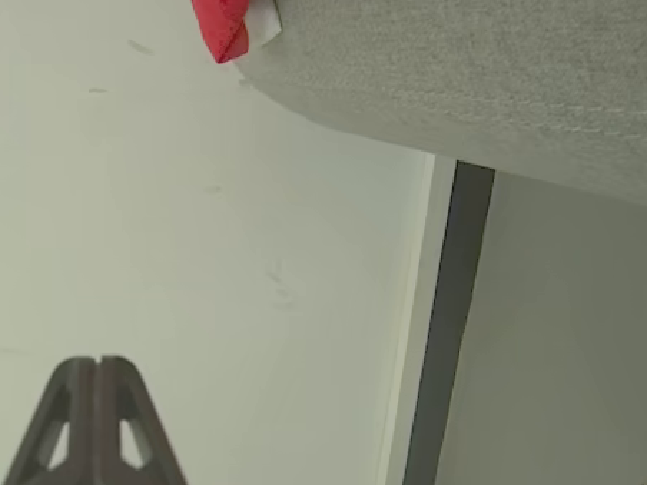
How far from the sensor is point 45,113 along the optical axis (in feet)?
1.87

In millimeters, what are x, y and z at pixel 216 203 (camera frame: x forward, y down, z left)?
(650, -36, 97)

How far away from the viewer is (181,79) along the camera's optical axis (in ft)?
1.99

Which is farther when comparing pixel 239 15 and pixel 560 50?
pixel 239 15

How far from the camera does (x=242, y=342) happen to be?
699 millimetres

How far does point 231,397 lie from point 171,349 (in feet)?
0.29

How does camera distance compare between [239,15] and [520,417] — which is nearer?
[239,15]

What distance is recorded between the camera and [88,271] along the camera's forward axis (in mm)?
620

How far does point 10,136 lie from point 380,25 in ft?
1.31

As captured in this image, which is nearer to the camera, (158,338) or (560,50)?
(560,50)

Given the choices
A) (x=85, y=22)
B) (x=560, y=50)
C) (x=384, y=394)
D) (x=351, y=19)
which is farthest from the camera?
(x=384, y=394)

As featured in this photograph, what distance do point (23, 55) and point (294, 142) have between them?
246 mm

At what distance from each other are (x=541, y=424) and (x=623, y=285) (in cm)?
15.3

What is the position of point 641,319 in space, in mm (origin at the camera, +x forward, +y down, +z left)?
(610, 63, -236)

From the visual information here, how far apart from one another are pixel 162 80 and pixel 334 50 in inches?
12.71

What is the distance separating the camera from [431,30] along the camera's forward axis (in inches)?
9.91

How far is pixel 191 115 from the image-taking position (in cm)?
62.0

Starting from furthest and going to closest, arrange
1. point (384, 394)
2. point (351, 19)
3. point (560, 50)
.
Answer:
point (384, 394) → point (351, 19) → point (560, 50)

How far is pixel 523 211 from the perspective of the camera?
0.72 meters

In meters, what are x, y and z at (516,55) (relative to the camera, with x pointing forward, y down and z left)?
(0.222, -0.050, -0.050)

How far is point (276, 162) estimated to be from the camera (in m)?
0.66

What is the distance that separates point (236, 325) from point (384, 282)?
6.04 inches

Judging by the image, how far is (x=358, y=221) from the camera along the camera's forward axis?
709 millimetres
